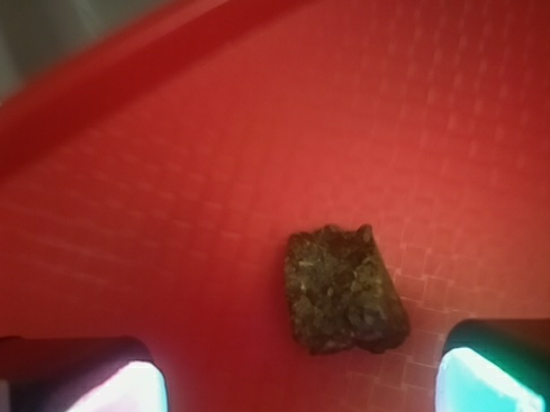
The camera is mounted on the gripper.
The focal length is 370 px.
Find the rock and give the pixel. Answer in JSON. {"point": [343, 291]}
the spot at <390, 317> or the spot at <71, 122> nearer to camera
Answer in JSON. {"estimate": "spot at <390, 317>"}
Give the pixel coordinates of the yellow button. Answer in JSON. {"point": null}
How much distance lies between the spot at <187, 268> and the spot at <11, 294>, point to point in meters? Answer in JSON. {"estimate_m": 0.062}
